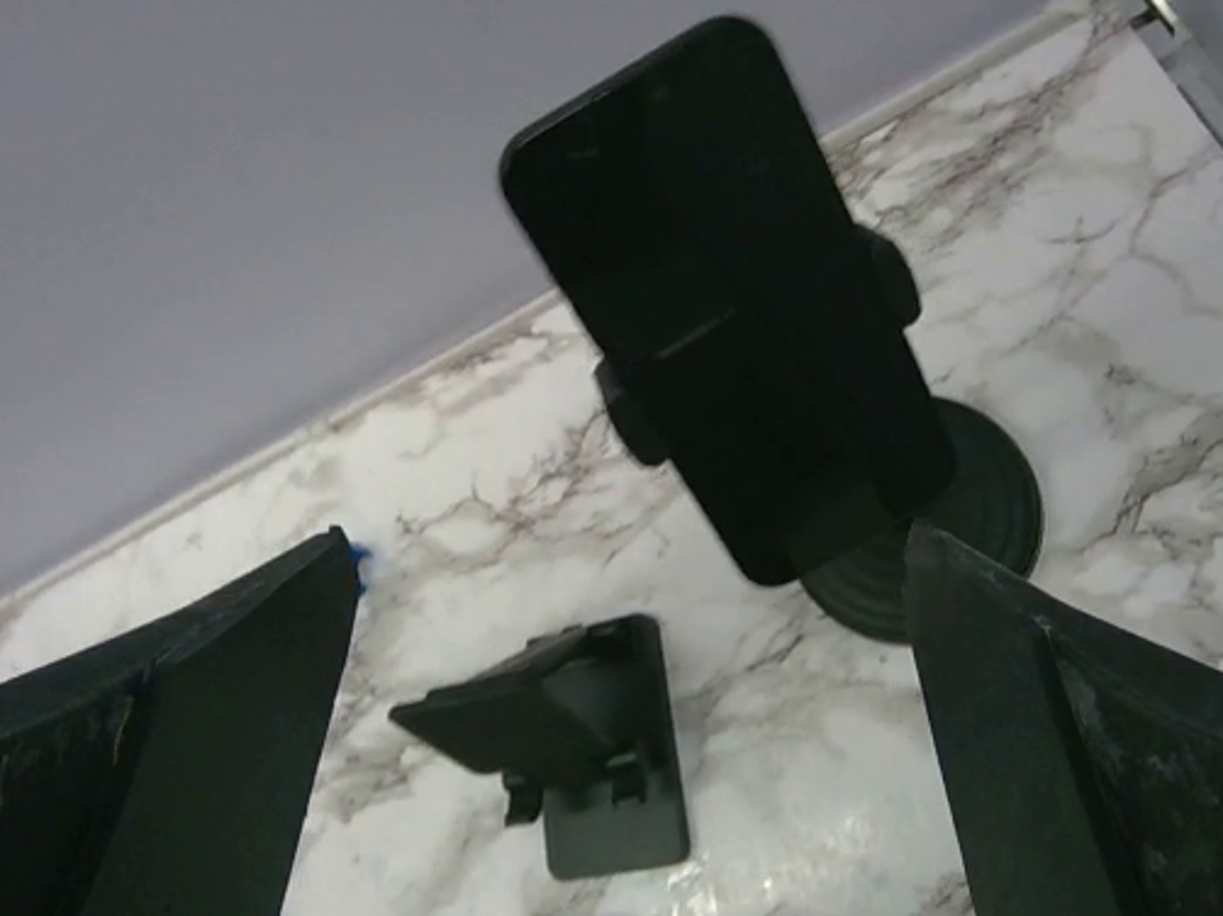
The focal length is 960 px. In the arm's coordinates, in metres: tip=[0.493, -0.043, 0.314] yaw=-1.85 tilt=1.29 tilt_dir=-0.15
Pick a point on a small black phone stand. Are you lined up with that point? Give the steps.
Small black phone stand: pixel (571, 717)
Going straight down, the gripper lands at: (947, 723)
Gap right in the picture ≈ -0.129 m
Gap up in the picture ≈ 0.001 m
Picture right, in the arm's axes = (cos(yaw), sin(yaw)) = (cos(-1.85), sin(-1.85)) = (-0.276, -0.961)
Picture up, in the arm's axes = (-sin(yaw), cos(yaw)) = (0.961, -0.276)
Move = gap right × picture right + gap up × picture up = -0.129 × (-0.276, -0.961) + 0.001 × (0.961, -0.276) = (0.037, 0.124) m
New position = tip + move = (0.493, -0.043) + (0.037, 0.124) = (0.530, 0.081) m
Length of the move = √(0.037² + 0.124²) = 0.129 m
Lined up (within 0.02 m)? 0.129 ≥ 0.02, so no
